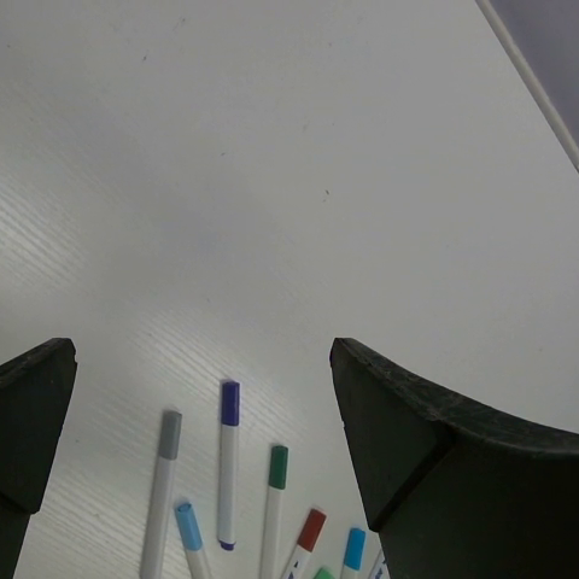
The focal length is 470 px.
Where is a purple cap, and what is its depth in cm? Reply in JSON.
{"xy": [229, 416], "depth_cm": 34.1}
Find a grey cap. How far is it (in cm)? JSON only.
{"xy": [173, 419], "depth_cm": 32.3}
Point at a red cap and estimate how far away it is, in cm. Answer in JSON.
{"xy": [315, 521], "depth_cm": 37.4}
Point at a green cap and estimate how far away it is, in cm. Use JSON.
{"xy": [278, 477], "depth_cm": 35.9}
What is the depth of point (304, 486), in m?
0.376
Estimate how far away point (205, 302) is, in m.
0.335
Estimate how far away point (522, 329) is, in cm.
49.0
